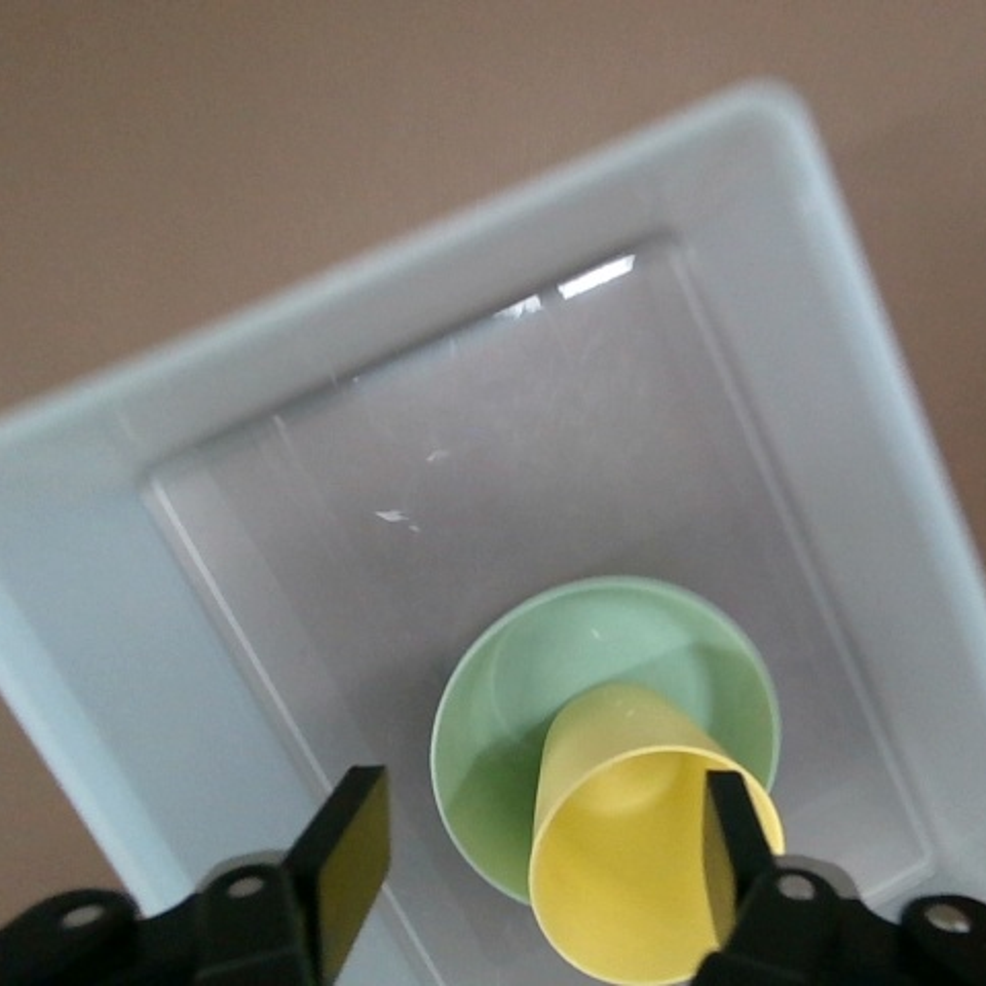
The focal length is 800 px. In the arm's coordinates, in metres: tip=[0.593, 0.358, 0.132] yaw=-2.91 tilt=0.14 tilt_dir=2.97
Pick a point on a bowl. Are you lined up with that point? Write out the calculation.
Bowl: at (611, 658)
Spot straight below the gripper: (520, 612)
Gap right in the picture ≈ 0.034 m
Gap up in the picture ≈ -0.020 m
Picture right, in the arm's axes = (cos(yaw), sin(yaw)) = (cos(-2.91), sin(-2.91)) = (-0.973, -0.230)
Picture up, in the arm's axes = (-sin(yaw), cos(yaw)) = (0.230, -0.973)
Move = gap right * picture right + gap up * picture up = 0.034 * (-0.973, -0.230) + (-0.020) * (0.230, -0.973) = (-0.038, 0.012) m
New position = tip + move = (0.593, 0.358) + (-0.038, 0.012) = (0.555, 0.370) m
Length of the move = sqrt((-0.038)^2 + 0.012^2) = 0.040 m
Lined up (within 0.02 m)? 0.040 >= 0.02, so no
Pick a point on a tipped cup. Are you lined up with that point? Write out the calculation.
Tipped cup: at (631, 853)
Spot straight below the gripper: (520, 612)
Gap right in the picture ≈ 0.036 m
Gap up in the picture ≈ -0.082 m
Picture right, in the arm's axes = (cos(yaw), sin(yaw)) = (cos(-2.91), sin(-2.91)) = (-0.973, -0.230)
Picture up, in the arm's axes = (-sin(yaw), cos(yaw)) = (0.230, -0.973)
Move = gap right * picture right + gap up * picture up = 0.036 * (-0.973, -0.230) + (-0.082) * (0.230, -0.973) = (-0.054, 0.072) m
New position = tip + move = (0.593, 0.358) + (-0.054, 0.072) = (0.539, 0.430) m
Length of the move = sqrt((-0.054)^2 + 0.072^2) = 0.090 m
Lined up (within 0.02 m)? 0.090 >= 0.02, so no
